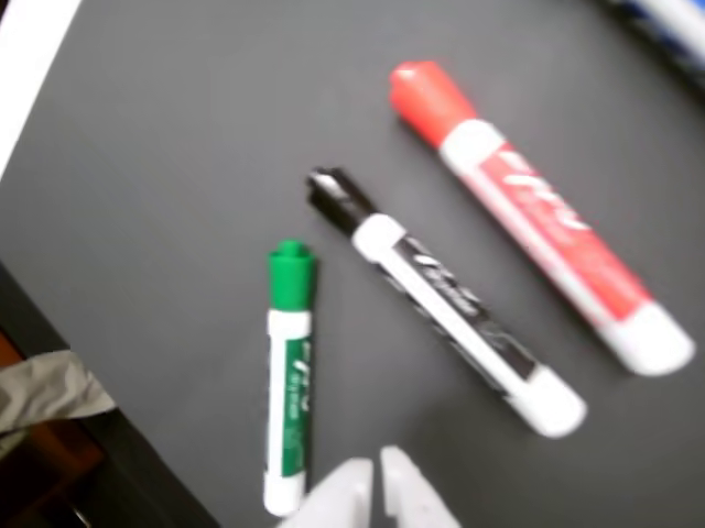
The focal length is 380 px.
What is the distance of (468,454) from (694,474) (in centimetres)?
8.5

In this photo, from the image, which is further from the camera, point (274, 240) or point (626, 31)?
point (274, 240)

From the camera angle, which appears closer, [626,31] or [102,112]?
[626,31]

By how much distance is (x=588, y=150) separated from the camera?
0.446 ft

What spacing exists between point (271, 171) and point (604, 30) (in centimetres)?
13.5

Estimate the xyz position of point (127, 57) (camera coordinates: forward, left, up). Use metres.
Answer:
(0.191, 0.111, 0.106)

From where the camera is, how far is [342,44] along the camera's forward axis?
0.156 m

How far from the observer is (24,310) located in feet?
4.400

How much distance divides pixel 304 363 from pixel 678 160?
160 mm

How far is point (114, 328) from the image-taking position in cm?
22.7

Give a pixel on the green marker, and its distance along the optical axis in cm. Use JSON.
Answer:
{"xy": [292, 380], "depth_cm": 17.1}

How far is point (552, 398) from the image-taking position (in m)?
0.135

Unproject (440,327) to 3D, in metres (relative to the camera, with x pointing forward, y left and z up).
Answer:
(0.147, -0.035, -0.022)

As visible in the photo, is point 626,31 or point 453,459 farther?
point 453,459

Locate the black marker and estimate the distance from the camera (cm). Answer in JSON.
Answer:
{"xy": [446, 298], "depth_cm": 14.3}

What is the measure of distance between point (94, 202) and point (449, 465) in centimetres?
23.0

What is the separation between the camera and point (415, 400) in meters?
0.173

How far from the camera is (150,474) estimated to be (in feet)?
3.986

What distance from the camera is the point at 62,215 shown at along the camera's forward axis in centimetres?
22.4
